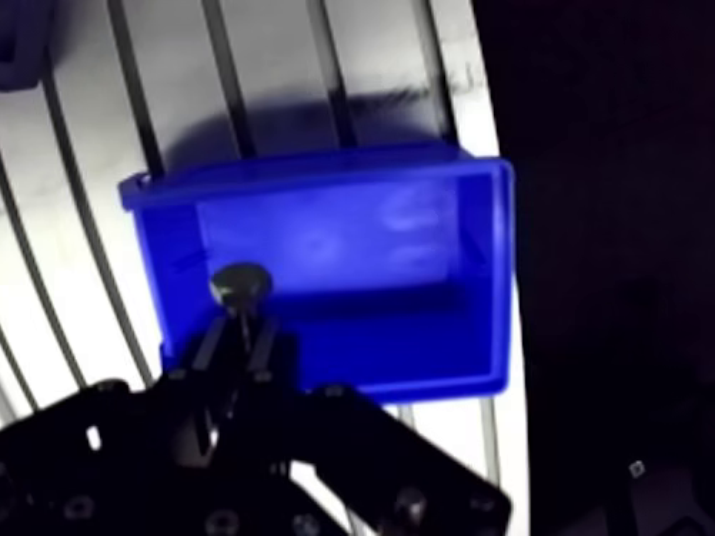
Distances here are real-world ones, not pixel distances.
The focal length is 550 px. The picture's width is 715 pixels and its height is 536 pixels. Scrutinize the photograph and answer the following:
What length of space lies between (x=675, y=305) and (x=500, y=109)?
2.440 ft

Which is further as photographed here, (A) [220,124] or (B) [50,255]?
(B) [50,255]

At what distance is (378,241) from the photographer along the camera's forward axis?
0.932 feet

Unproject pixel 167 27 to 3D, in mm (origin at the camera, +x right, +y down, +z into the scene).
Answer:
(-95, -122, 245)

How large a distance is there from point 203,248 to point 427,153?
0.127 m

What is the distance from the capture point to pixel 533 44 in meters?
1.085

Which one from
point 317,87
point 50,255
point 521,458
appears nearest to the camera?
point 317,87

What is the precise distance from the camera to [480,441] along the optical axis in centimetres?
33.0

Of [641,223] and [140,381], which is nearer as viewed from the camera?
[140,381]

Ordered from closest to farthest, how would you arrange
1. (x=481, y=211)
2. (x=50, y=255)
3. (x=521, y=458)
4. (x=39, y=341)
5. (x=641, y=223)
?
1. (x=481, y=211)
2. (x=50, y=255)
3. (x=39, y=341)
4. (x=521, y=458)
5. (x=641, y=223)

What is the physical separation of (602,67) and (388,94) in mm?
1077

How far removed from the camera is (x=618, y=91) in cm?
112.6

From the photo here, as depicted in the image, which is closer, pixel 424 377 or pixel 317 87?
pixel 424 377

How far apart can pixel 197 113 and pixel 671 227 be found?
1327mm

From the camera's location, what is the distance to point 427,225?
0.282m

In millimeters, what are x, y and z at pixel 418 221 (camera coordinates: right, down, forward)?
(32, -24, 281)

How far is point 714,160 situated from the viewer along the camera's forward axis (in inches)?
46.68

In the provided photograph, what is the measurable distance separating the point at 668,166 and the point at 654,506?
819 mm

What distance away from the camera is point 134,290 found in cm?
29.3

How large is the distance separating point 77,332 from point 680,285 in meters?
1.447

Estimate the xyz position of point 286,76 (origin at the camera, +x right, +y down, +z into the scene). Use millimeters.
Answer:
(-35, -94, 256)

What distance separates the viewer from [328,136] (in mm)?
267

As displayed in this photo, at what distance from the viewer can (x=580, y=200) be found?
1.210 m
